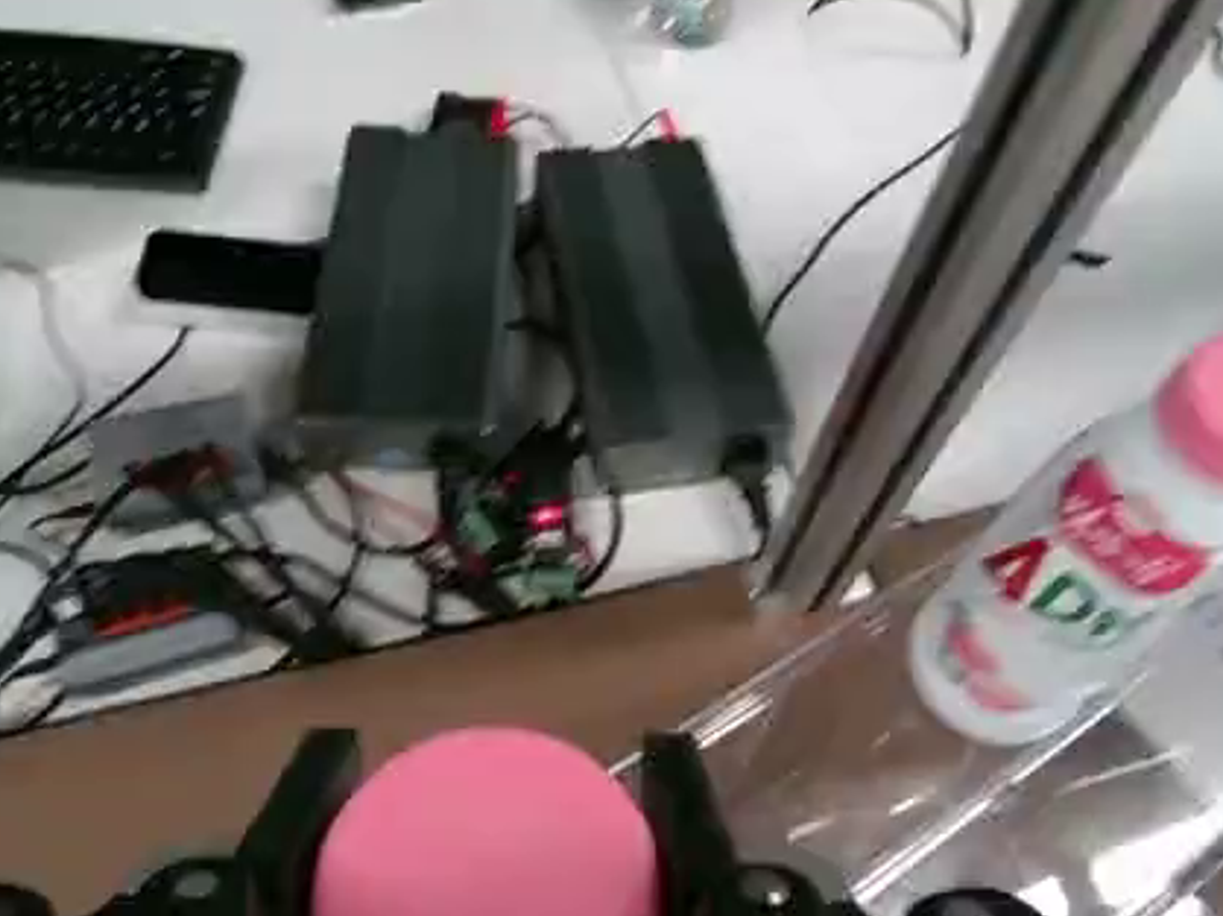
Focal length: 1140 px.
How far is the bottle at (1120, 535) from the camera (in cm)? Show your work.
Real span ≈ 5.4 cm
Endpoints: (1047, 465), (1186, 599)
Span in pixels = √((1186 - 1047)² + (599 - 465)²) = 193 px
Depth = focal length · real span / span in pixels = 1140 · 5.4 / 193 = 31.9 cm
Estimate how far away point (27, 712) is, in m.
0.613
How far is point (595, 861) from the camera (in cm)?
12.7
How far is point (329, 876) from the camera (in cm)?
12.5
